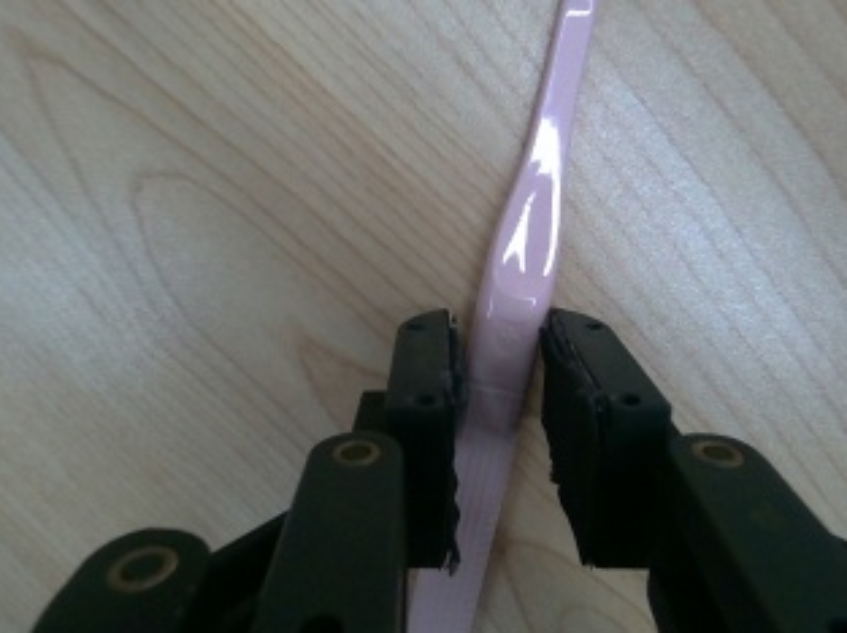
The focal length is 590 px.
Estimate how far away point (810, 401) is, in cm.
11.4
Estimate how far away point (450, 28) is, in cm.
10.3
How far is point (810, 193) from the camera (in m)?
0.107
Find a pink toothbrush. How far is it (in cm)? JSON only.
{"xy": [518, 279], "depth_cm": 9.1}
